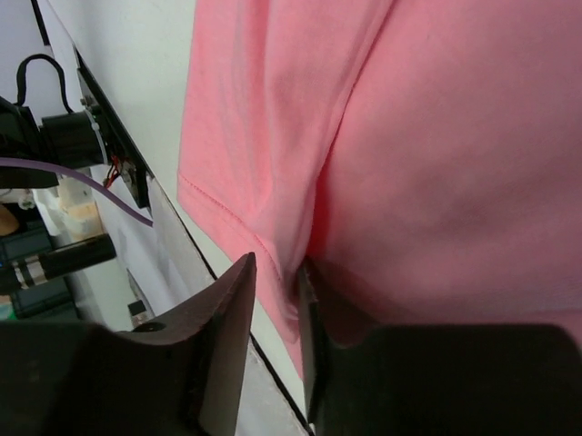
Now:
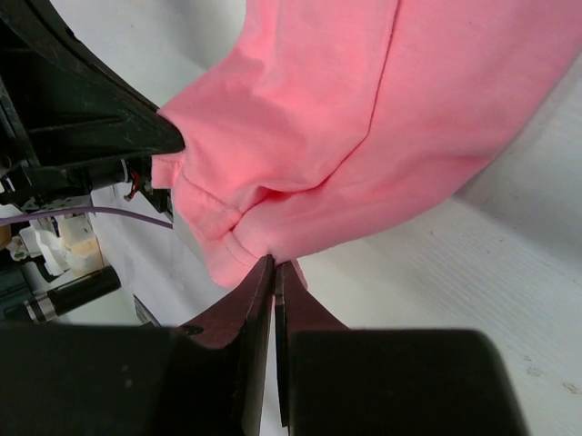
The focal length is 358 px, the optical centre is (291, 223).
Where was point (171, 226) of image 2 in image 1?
[151, 225]
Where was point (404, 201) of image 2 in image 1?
hidden
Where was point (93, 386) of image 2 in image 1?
on the gripper
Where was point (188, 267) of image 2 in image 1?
[170, 271]
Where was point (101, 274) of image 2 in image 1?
[96, 242]
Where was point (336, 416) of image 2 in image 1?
on the gripper
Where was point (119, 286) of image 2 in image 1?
[114, 256]
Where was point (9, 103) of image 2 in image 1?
out of view
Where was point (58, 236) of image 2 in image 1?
[56, 196]
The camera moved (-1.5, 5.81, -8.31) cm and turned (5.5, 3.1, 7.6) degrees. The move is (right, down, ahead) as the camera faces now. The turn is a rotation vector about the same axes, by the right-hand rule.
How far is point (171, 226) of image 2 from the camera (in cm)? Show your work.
In image 1: (151, 225)
Lens distortion: small
Without the rotation = (151, 225) rotated by (-5.5, -3.1, -7.6) degrees = (131, 280)
Parallax in y = 280 − 226 = 54 px
Pixels from centre = 280 − 223 = 57 px
Depth = (focal length × move down − pixels from centre × move ahead) / parallax = (358 × 5.81 − 57 × (-8.31)) / 54 = (2079.98 − (-473.67)) / 54 = 2553.65 / 54 = 47.3 cm
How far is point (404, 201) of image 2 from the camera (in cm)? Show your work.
In image 1: hidden, so can't triangulate
Depth ≈ 16.7 cm
